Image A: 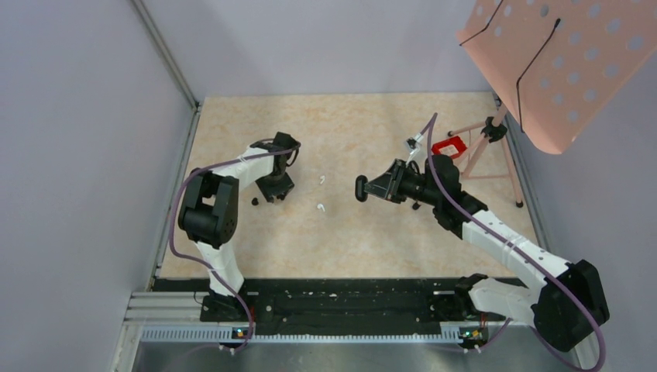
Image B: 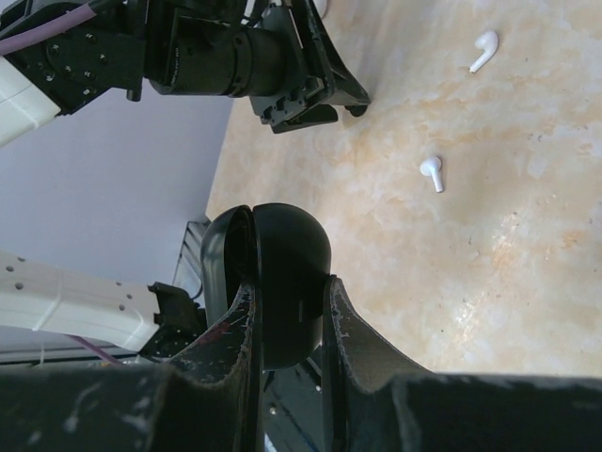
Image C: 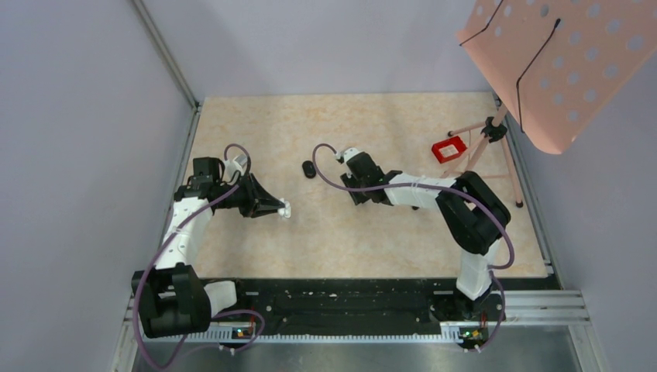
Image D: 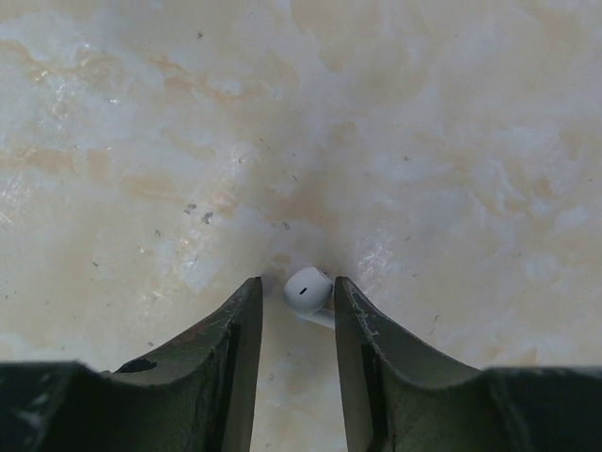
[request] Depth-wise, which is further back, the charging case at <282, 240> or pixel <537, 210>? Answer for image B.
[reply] Pixel <537, 210>.
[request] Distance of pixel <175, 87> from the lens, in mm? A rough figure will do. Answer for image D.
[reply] 139 millimeters.
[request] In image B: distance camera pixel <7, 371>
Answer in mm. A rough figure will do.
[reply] 35 millimeters.
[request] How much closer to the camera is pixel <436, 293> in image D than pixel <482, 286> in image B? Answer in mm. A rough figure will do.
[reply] 147 millimeters.
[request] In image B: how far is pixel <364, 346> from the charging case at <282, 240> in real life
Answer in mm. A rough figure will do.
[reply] 52 millimeters.
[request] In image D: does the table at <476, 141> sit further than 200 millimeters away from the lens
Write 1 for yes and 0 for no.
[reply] 0
